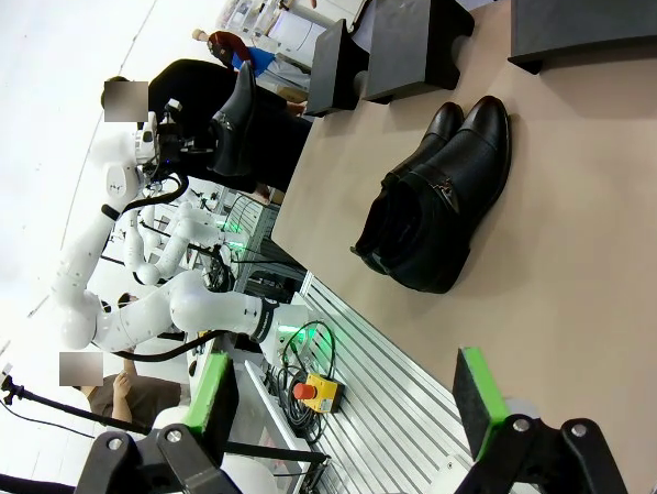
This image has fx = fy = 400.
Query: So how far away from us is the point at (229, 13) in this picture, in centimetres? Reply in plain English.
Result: The point at (229, 13) sits 385.5 centimetres from the camera.
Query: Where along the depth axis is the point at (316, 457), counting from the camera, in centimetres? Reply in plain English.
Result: The range from the camera to the point at (316, 457) is 76.5 centimetres.
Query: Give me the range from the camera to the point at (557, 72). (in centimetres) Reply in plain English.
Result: The point at (557, 72) sits 41.0 centimetres from the camera.
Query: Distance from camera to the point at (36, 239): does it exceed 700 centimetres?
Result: No
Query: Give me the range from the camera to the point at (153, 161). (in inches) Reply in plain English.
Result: The point at (153, 161) sits 34.4 inches from the camera.
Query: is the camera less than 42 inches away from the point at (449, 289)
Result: Yes
